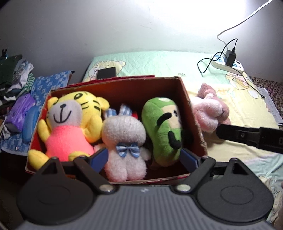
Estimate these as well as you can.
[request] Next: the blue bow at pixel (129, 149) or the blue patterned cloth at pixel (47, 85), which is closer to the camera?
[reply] The blue bow is closest.
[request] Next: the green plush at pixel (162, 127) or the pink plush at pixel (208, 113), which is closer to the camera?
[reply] The green plush is closest.
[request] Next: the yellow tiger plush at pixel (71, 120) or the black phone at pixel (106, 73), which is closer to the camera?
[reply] The yellow tiger plush is closest.
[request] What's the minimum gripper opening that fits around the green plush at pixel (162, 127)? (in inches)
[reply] The green plush at pixel (162, 127): about 2.4 in.
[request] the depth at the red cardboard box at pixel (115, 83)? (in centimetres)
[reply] 25.0 cm from the camera.
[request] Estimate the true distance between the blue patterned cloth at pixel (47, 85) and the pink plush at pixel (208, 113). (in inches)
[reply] I get 25.6 in.
